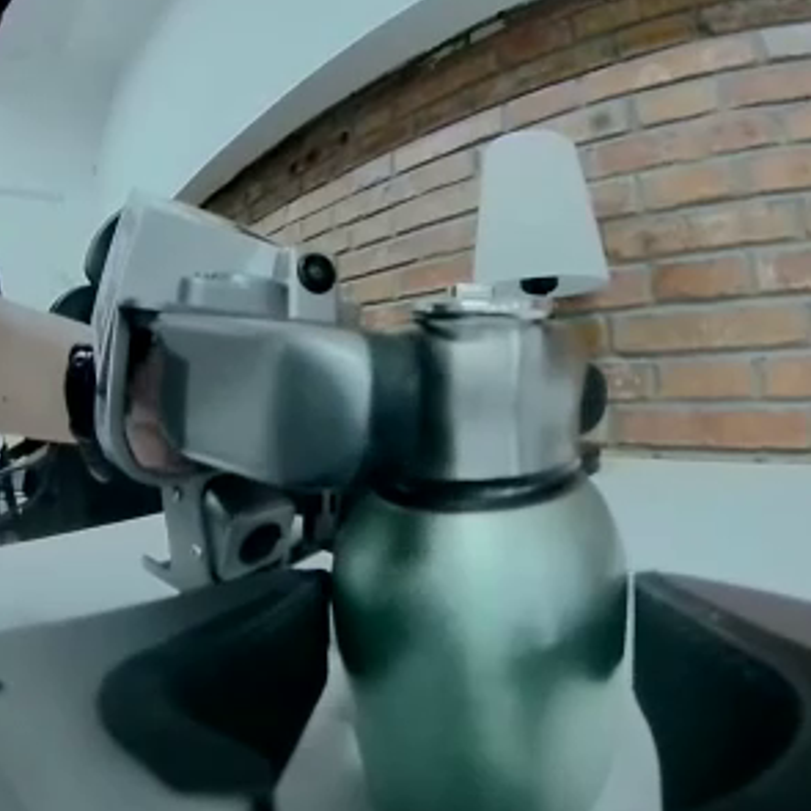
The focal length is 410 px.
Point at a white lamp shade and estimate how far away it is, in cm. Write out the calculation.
Location: (537, 215)
Edges: (479, 213), (592, 213)
Size in pixels = 592 − 479 = 113 px
Physical size ≈ 12.3 cm
Depth = focal length × physical size / size in pixels = 410 × 12.3 / 113 = 44.6 cm
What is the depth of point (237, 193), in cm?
110.2
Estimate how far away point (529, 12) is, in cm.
55.7
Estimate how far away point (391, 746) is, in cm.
7.1
